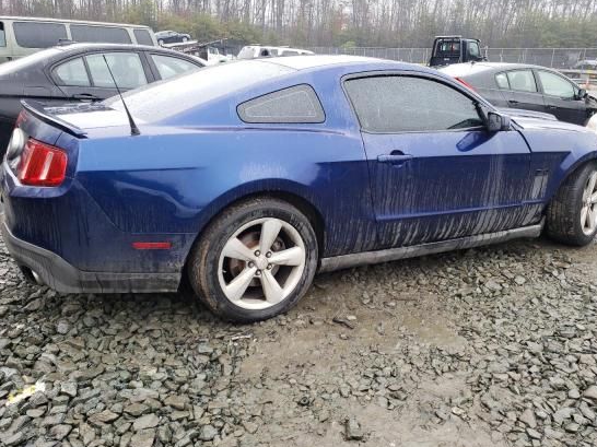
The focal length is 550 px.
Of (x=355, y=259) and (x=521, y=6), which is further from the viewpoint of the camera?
(x=521, y=6)

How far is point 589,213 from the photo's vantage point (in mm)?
4447

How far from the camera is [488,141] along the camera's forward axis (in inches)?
144

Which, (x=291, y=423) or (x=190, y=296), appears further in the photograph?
(x=190, y=296)

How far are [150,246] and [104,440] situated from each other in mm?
920

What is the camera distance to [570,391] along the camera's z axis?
2.52m

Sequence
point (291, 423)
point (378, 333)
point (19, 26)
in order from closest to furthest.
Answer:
1. point (291, 423)
2. point (378, 333)
3. point (19, 26)

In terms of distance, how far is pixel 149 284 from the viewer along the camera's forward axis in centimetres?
278

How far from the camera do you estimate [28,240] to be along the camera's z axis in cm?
274

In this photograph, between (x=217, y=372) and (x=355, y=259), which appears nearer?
(x=217, y=372)

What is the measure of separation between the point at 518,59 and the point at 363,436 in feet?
118

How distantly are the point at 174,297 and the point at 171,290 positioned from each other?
18.4 inches

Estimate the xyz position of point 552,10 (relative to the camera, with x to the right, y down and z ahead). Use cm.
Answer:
(3198, -2681, 6861)

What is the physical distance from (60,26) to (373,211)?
9397 millimetres

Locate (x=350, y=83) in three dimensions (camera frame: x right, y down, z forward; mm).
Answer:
(310, -831, 3273)

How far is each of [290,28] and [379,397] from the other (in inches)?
2603

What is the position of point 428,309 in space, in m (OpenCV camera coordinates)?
(0.79, 0.53, 3.31)

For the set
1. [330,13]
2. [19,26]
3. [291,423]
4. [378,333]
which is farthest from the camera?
[330,13]

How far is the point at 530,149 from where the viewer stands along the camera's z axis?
3.86 metres

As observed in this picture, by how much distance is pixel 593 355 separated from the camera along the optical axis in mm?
2824

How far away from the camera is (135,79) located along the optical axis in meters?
6.19

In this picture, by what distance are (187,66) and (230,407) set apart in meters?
5.02

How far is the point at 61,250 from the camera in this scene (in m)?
2.64
